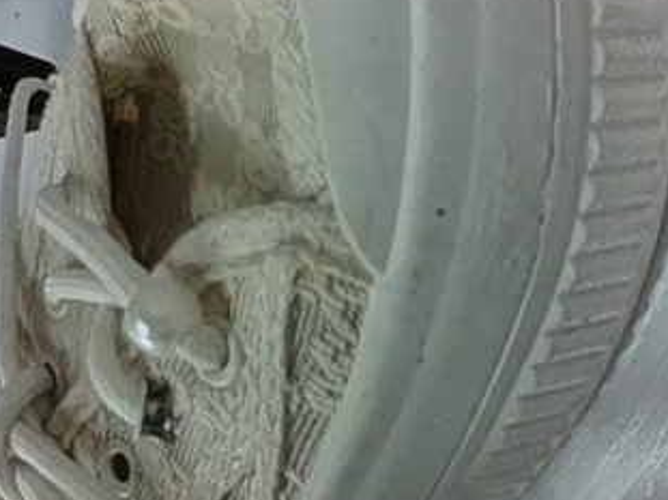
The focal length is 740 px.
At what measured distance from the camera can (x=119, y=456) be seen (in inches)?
4.13

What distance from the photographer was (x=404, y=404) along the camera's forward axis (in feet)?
0.26

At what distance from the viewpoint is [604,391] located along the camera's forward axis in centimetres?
10.1

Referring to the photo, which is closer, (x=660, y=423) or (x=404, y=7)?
(x=404, y=7)

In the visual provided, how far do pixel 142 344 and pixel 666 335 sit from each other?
0.07 meters

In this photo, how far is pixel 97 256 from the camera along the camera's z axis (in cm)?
9.5

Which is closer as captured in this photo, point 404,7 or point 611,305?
point 404,7

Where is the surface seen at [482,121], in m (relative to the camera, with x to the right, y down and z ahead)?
(0.014, -0.012, 0.067)

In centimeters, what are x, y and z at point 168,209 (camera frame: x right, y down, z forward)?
(-2.7, -0.7, 11.9)

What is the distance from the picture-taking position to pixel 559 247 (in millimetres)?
77

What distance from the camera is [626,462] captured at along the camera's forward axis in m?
0.10

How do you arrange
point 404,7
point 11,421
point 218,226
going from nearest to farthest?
1. point 404,7
2. point 218,226
3. point 11,421

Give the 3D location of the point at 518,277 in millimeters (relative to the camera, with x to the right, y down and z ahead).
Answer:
(19, 3, 76)

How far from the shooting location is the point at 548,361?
0.284ft

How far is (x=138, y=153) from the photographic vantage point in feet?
0.40

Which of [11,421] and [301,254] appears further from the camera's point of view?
[11,421]

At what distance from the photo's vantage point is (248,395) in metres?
0.09

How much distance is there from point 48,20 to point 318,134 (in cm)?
21.5

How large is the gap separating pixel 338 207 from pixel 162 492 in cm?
5.4

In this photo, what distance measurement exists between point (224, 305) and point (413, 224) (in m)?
0.03

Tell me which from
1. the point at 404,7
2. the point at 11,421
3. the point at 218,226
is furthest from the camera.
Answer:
the point at 11,421
